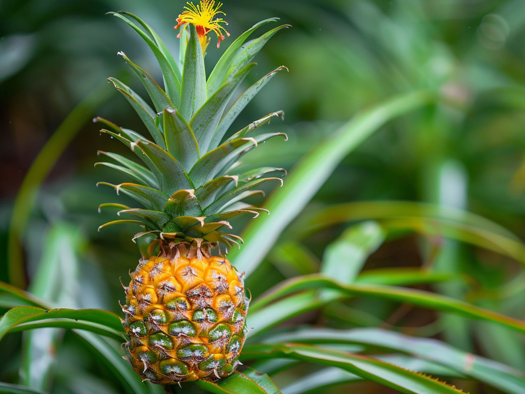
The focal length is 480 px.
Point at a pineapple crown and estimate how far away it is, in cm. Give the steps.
Position in the image: (191, 135)
Endpoints: (178, 241), (205, 2)
Size in pixels = sqrt((205 - 178)^2 + (241 - 2)^2) = 241 px
True size ≈ 16.4 cm
Depth = focal length * true size / size in pixels = 480 * 16.4 / 241 = 32.7 cm
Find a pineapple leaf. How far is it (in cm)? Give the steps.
Position in the image: (317, 174)
Endpoints: (231, 259), (425, 90)
Size in pixels = sqrt((425 - 231)^2 + (259 - 90)^2) = 257 px
True size ≈ 26.9 cm
Depth = focal length * true size / size in pixels = 480 * 26.9 / 257 = 50.2 cm
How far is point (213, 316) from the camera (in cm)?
31.9
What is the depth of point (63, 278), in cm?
51.0
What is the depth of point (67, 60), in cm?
67.6
